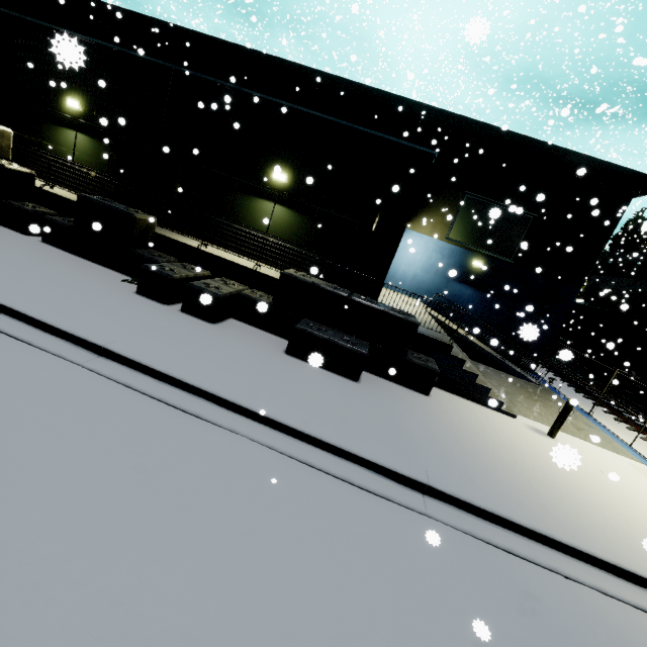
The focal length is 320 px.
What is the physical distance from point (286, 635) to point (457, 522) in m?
3.09

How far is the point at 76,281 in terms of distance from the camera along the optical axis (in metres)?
7.99

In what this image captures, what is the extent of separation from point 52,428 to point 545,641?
6372mm

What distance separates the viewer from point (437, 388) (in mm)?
9695

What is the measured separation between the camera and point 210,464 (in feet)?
14.4

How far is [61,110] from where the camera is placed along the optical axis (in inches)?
463

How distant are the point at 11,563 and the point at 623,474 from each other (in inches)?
471

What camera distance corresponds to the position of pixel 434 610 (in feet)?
11.7

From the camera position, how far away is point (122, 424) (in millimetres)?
4539

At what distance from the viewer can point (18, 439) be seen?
3777 mm

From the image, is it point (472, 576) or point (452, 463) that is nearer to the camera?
point (472, 576)

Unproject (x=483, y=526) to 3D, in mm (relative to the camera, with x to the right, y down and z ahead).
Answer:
(2467, 3121, 4980)

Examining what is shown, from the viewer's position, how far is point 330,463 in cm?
512

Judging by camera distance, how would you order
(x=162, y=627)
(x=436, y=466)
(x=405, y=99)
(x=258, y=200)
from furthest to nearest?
1. (x=405, y=99)
2. (x=258, y=200)
3. (x=436, y=466)
4. (x=162, y=627)

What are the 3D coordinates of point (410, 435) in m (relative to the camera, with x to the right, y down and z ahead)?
(1.75, 2.24, 6.47)

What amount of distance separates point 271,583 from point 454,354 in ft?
26.0

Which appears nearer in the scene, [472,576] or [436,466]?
[472,576]

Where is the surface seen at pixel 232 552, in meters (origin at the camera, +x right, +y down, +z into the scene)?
(-0.96, 2.40, 3.39)

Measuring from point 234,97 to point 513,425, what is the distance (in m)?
13.3

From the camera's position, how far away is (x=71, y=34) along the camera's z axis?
433 inches

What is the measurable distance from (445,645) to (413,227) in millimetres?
17747

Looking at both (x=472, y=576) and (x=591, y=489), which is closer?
(x=472, y=576)

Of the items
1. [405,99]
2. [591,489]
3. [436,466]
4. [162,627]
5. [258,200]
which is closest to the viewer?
[162,627]
